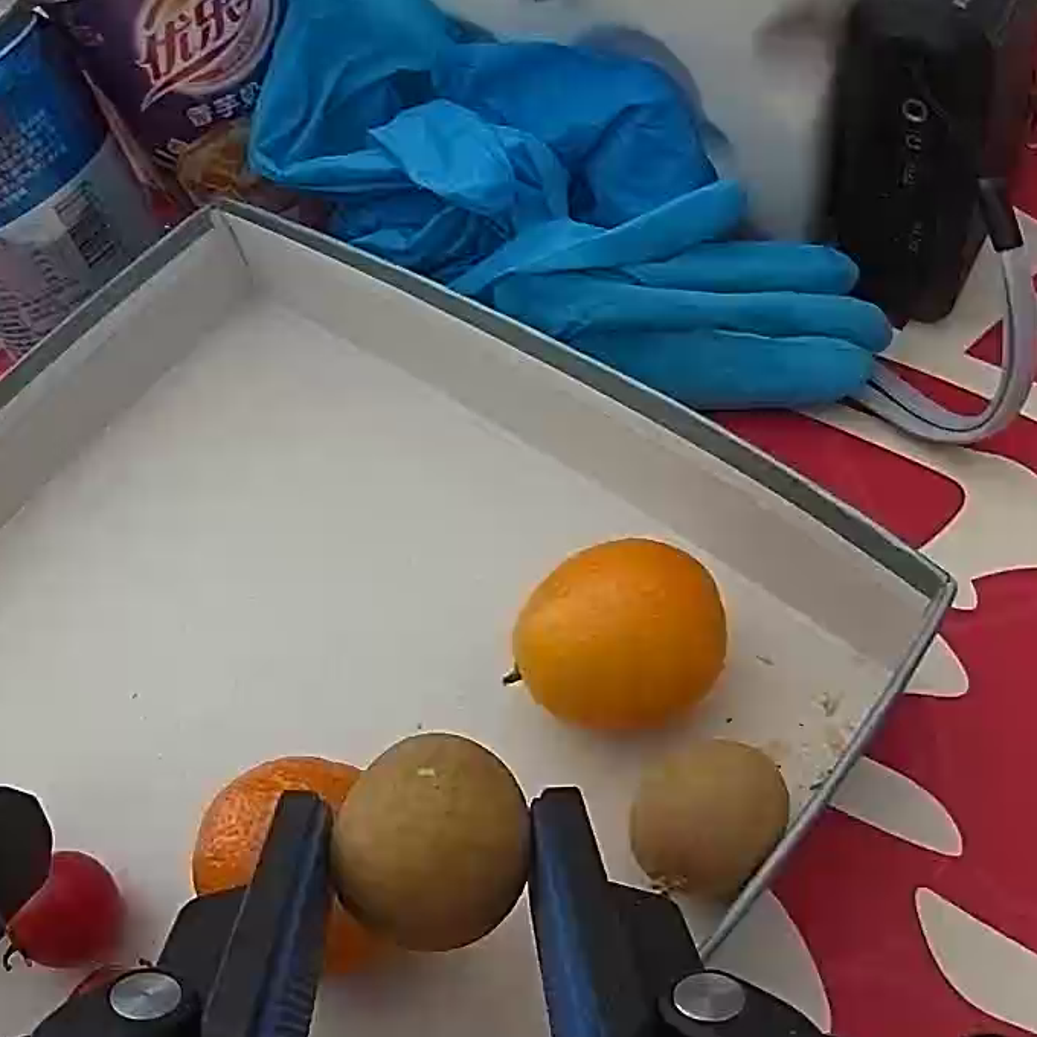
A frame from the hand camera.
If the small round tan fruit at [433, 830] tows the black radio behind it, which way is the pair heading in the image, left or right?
Left
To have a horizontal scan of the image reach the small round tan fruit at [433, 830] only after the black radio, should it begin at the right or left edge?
Right
